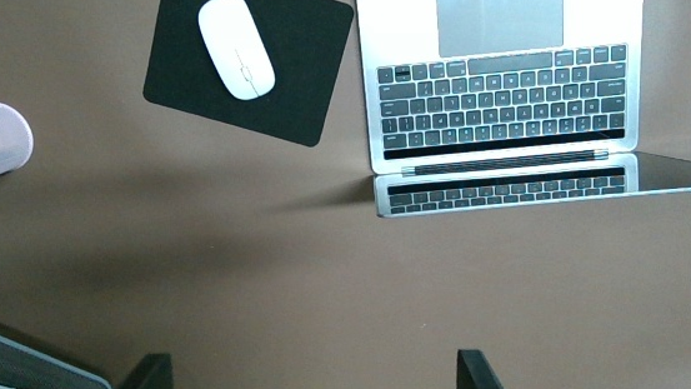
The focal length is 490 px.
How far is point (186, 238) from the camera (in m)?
0.584
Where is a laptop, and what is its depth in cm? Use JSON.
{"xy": [502, 70], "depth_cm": 52.6}
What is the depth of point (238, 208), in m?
0.574
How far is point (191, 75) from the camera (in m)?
0.540
